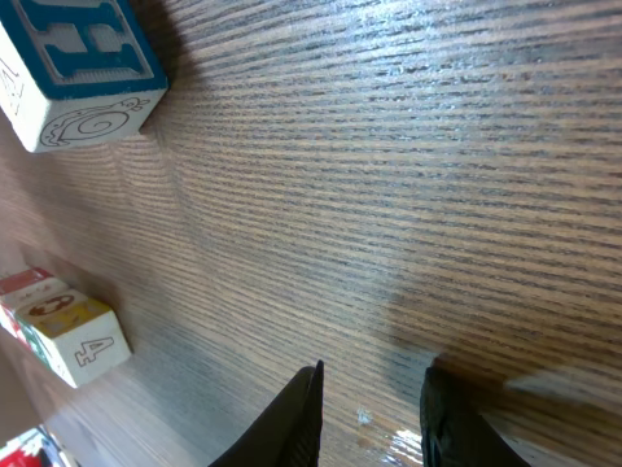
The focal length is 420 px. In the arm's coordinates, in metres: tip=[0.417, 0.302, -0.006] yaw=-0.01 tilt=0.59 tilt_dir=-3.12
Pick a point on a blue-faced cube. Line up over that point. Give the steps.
Blue-faced cube: pixel (62, 56)
Spot straight below the gripper: (394, 363)
Gap right in the picture ~ -0.078 m
Gap up in the picture ~ 0.067 m
Picture right, in the arm's axes = (cos(yaw), sin(yaw)) = (cos(-0.01), sin(-0.01)) = (1.000, -0.010)
Picture up, in the arm's axes = (-sin(yaw), cos(yaw)) = (0.010, 1.000)
Move = gap right * picture right + gap up * picture up = -0.078 * (1.000, -0.010) + 0.067 * (0.010, 1.000) = (-0.077, 0.068) m
Goal = tip + move = (0.417, 0.302) + (-0.077, 0.068) = (0.340, 0.370) m
Distance to move = sqrt((-0.077)**2 + 0.068**2) = 0.103 m
Lined up to begin with (within 0.02 m)? 0.103 >= 0.02, so no
